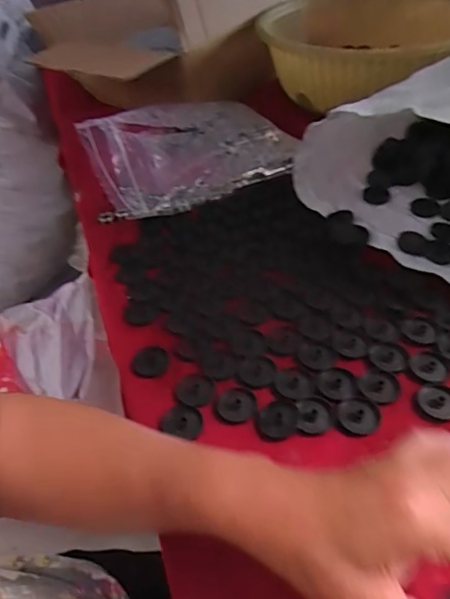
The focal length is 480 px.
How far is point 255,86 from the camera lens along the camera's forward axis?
2.777 ft

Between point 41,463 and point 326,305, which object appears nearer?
point 41,463

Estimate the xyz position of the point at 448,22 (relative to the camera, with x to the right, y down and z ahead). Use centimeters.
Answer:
(48.8, -60.5, 104.9)

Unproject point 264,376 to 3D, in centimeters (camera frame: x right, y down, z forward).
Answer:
(3.4, 6.7, 41.9)

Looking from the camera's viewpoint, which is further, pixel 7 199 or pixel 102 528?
pixel 7 199

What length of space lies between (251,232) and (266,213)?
0.130ft

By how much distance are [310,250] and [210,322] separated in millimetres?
146

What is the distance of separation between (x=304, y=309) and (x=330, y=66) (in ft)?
1.220

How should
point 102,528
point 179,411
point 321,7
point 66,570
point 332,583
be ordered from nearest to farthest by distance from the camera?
point 332,583, point 102,528, point 179,411, point 66,570, point 321,7

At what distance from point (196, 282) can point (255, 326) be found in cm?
9.3

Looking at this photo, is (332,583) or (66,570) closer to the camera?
(332,583)

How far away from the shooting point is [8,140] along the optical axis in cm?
118.6

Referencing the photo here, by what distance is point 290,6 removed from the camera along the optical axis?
81.8 centimetres

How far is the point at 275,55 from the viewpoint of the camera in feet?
2.516

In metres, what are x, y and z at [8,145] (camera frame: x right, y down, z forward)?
(-0.538, -0.382, 1.195)

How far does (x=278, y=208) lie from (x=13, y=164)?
0.920 meters

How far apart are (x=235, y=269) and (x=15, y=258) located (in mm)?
1051

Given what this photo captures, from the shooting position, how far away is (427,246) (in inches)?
20.56

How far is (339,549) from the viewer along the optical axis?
223 mm

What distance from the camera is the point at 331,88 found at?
700 mm

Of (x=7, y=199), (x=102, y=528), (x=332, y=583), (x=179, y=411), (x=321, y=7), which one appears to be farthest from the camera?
(x=7, y=199)

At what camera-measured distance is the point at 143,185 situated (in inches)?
25.69

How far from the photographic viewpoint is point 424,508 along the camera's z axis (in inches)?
8.65
